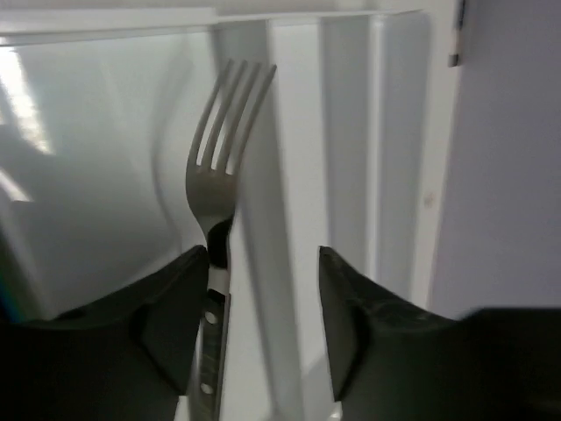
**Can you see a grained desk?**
No.

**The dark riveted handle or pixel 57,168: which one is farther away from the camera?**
The dark riveted handle is further away.

